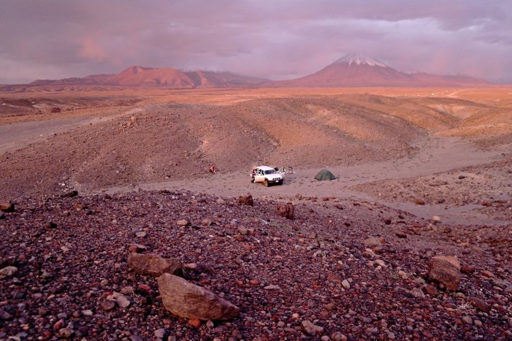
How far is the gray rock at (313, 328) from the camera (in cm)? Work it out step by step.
Edge pixels: (301, 321), (322, 332)
True size ≈ 30.7 cm
Apparent size = √((322 - 301)² + (332 - 321)²) = 24 px
Focal length ≈ 370 px
Distance = focal length × true size / apparent size = 370 × 30.7 / 24 = 473.3 cm
